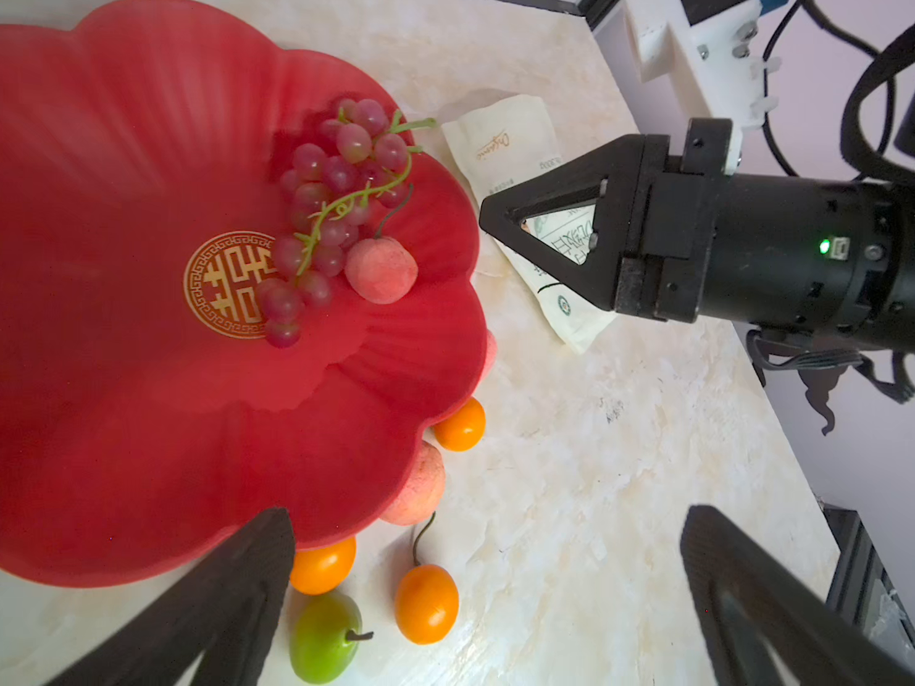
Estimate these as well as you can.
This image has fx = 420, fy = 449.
Prompt: gripper axis vs the paper packet at x=501, y=143: inside 30 millimeters? Return a boolean.
Response: False

Prompt: To line the hand up with the green apple at x=327, y=637, how far left or right, and how far up or down in millimeters? Reply in plain English.
Response: Move 67 millimeters to the left and 117 millimeters down.

Prompt: Along the approach axis only, how far from the fingertips to the paper packet at x=501, y=143 in millimeters? Reply in plain English.
Response: Something like 305 millimeters.

Prompt: Looking down the gripper's axis, how far ahead of the tips is the green apple at x=327, y=637 in millimeters? Reply in plain English.
Response: I'd say 39 millimeters.

